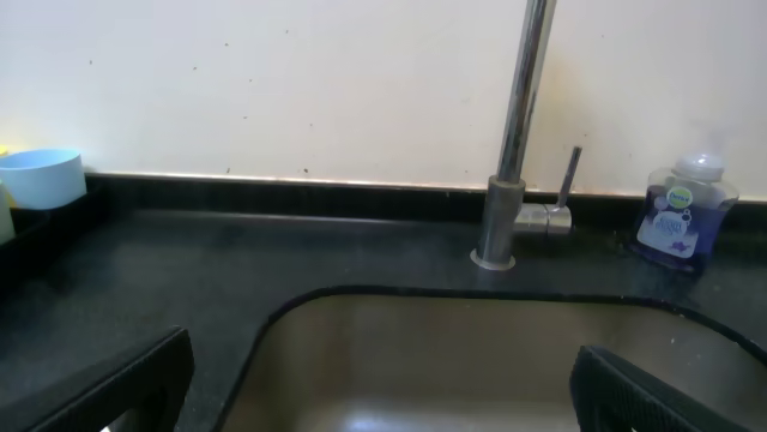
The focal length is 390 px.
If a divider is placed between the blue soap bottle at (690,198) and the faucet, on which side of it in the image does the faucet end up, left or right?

left

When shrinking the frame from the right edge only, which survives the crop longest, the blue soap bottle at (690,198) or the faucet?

the faucet

